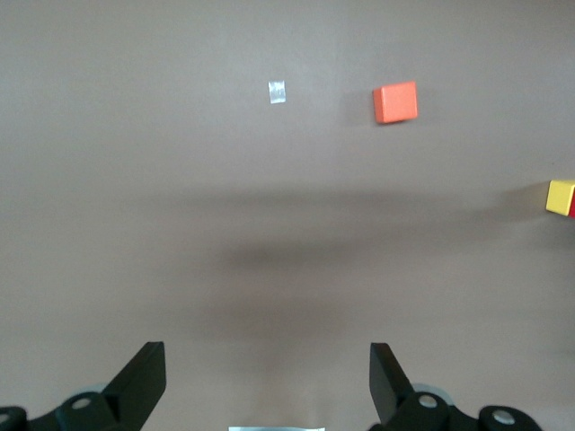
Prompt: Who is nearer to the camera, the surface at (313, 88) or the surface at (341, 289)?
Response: the surface at (313, 88)

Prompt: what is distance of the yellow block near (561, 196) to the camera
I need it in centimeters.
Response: about 55.6 centimeters

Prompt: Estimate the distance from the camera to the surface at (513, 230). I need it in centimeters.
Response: about 59.4 centimeters

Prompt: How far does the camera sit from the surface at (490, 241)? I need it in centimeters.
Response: about 59.9 centimeters

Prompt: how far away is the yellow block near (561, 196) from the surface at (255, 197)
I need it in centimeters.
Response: about 49.4 centimeters

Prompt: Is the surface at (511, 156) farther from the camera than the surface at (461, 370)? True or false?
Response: false

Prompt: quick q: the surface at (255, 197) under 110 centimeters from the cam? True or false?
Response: true

